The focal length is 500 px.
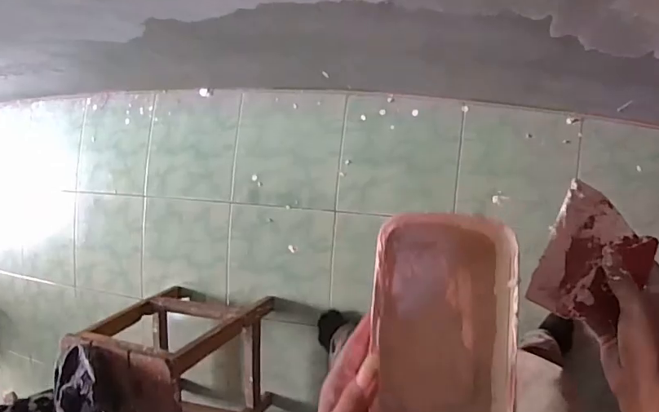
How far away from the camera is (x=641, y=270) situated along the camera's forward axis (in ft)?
1.283

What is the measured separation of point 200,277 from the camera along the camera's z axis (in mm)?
1354

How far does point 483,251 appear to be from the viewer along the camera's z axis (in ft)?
1.442

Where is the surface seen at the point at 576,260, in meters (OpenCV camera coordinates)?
(0.216, 0.047, 0.401)

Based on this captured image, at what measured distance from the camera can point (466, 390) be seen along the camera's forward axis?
1.316 feet

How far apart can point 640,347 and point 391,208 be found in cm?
88.5

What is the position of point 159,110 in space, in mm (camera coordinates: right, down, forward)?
(-507, -276, 1386)

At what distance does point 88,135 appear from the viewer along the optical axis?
1454 millimetres

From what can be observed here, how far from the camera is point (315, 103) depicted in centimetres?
127.8

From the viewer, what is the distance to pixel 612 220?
0.409 metres

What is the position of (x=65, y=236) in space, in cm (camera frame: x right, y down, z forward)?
(-88.1, 7.3, 148.3)

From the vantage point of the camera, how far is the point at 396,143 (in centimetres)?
121.1

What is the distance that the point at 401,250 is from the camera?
444 millimetres
